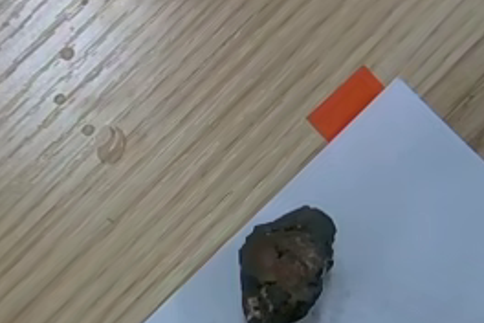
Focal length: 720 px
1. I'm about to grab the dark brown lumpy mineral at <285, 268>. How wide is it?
0.8in.
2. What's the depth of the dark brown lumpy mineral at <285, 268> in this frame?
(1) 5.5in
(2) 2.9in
(1)
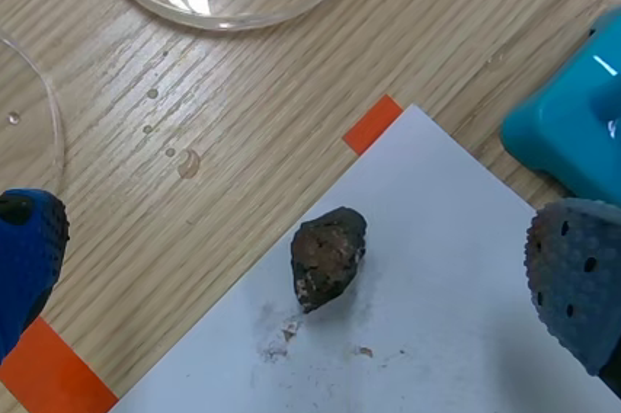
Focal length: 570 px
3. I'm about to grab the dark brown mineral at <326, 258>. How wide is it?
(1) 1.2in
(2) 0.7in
(2)
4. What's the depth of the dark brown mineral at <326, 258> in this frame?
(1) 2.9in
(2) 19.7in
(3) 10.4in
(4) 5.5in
(4)
